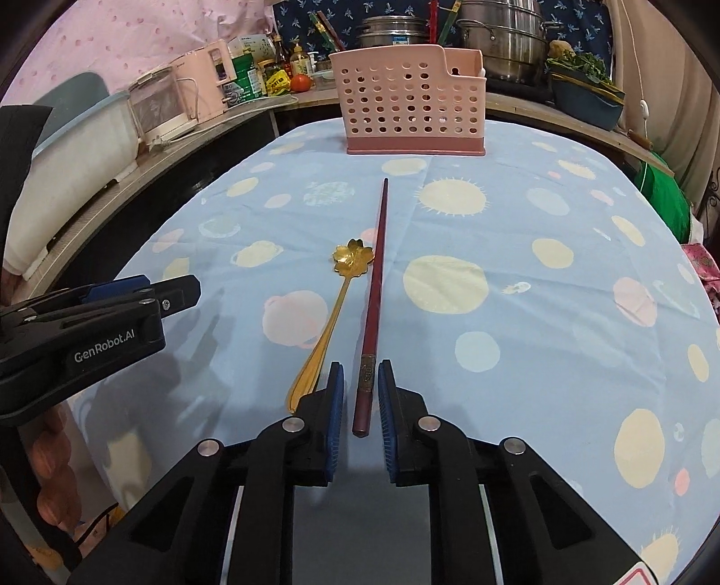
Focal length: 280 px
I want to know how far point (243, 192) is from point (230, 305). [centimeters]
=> 19.4
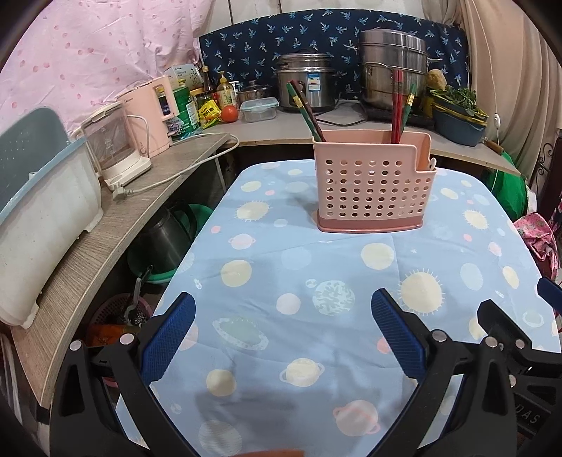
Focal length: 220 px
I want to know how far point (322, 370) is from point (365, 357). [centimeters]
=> 4.8
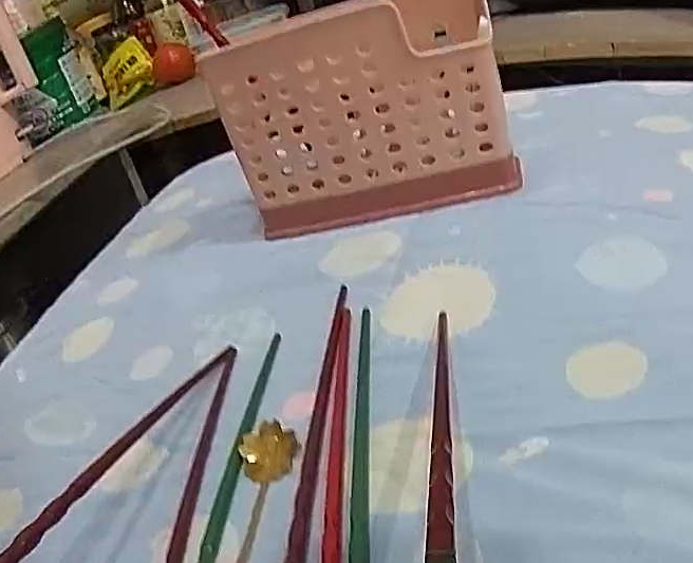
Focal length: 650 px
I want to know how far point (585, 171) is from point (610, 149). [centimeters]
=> 4.4
